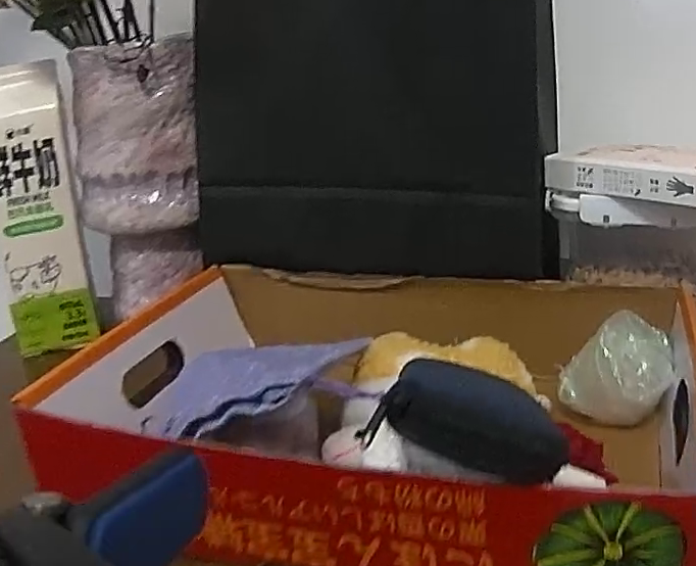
distance from camera to the point at column 627, row 286: 452 mm
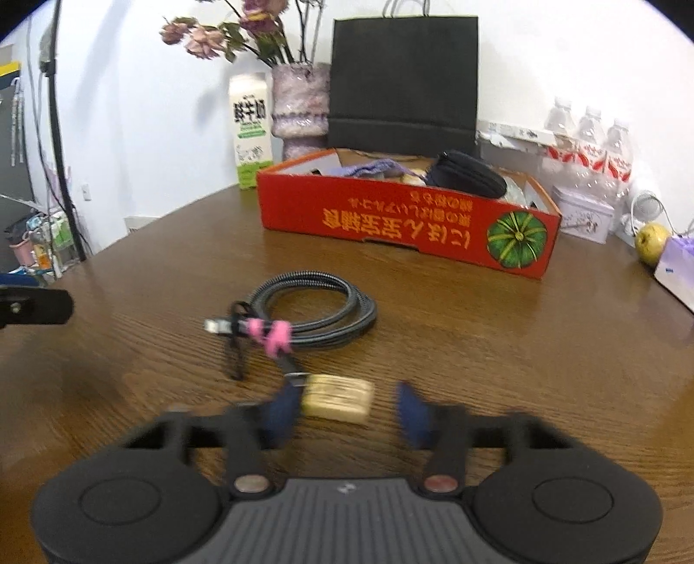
distance from camera to the point at column 86, row 178: 1018 mm
